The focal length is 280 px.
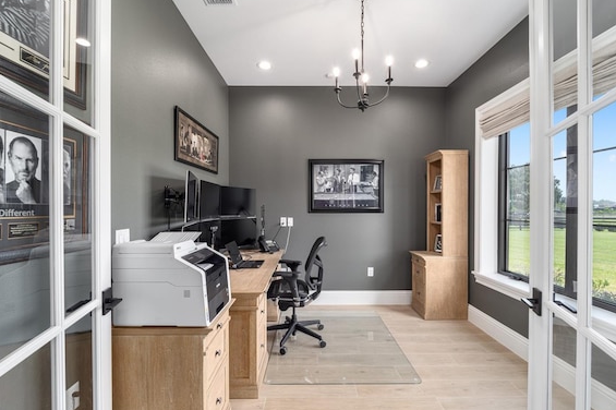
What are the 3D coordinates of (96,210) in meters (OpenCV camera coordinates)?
(-0.81, 0.02, 1.09)

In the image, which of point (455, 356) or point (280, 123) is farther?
point (280, 123)

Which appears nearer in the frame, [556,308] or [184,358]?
[556,308]

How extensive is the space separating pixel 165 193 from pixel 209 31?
159 cm

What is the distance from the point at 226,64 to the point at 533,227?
3230 mm

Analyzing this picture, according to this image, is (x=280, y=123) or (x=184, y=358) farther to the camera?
(x=280, y=123)

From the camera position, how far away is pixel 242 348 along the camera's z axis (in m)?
1.86

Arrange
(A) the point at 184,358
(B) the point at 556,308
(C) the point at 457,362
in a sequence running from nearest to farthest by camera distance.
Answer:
1. (B) the point at 556,308
2. (A) the point at 184,358
3. (C) the point at 457,362

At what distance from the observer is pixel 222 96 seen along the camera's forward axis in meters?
3.52

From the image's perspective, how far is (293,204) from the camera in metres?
3.77

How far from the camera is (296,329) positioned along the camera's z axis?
2.70m

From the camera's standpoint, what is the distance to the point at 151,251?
1296mm

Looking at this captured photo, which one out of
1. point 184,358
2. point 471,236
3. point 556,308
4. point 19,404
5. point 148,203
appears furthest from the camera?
point 471,236

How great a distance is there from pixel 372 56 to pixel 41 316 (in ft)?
10.5

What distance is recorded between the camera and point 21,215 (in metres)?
0.81

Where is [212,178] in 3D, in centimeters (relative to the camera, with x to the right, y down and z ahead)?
(-104, -29, 310)

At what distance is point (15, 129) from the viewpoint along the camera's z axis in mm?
778

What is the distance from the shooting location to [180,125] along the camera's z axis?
7.56ft

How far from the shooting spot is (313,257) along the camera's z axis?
2.48 metres

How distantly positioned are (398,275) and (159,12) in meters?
3.63

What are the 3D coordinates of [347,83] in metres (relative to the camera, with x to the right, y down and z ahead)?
(0.51, -1.55, 3.64)

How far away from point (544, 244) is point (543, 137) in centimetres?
40

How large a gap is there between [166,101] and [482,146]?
3.05 metres
